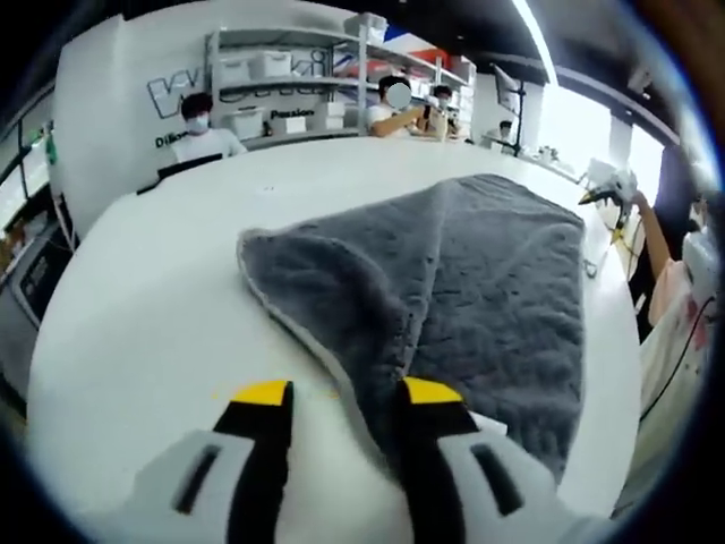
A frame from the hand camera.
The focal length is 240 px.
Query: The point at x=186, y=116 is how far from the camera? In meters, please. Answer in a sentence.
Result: From the lens, the point at x=186, y=116 is about 1.017 meters away.
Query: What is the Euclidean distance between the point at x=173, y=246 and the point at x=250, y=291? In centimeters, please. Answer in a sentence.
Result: distance from the point at x=173, y=246 to the point at x=250, y=291 is roughly 17.1 centimeters
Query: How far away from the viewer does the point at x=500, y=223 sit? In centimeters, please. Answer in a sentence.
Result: Looking through the camera, the point at x=500, y=223 is about 28.5 centimeters away.
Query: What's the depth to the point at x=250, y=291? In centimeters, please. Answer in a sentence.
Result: The point at x=250, y=291 sits 18.9 centimeters from the camera.
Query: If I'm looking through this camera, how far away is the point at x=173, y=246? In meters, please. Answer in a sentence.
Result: The depth of the point at x=173, y=246 is 0.249 meters.
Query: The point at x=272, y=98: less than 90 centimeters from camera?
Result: no
